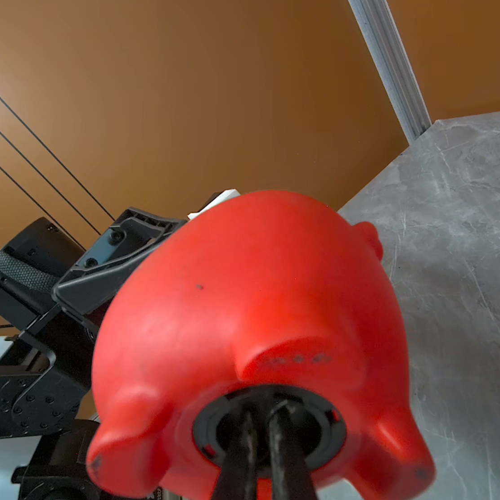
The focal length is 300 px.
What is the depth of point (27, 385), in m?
0.241
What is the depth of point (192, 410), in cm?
7.6
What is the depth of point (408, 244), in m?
0.422
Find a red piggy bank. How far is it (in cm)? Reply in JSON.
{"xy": [259, 303], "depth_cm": 7.1}
